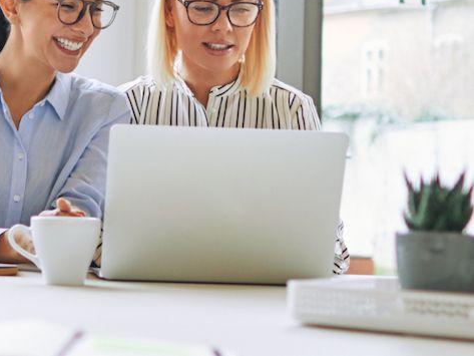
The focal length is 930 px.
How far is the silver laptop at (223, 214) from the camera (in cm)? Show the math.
Endpoints: (105, 201), (339, 209)
Real size ≈ 33.0 cm
Size in pixels = √((339 − 105)² + (209 − 201)²) = 234 px
Depth = focal length × real size / size in pixels = 930 × 33.0 / 234 = 131.2 cm
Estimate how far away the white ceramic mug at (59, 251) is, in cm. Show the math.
Endpoints: (7, 237), (100, 237)
Real size ≈ 13.0 cm
Size in pixels = 100 − 7 = 93 px
Depth = focal length × real size / size in pixels = 930 × 13.0 / 93 = 130.0 cm
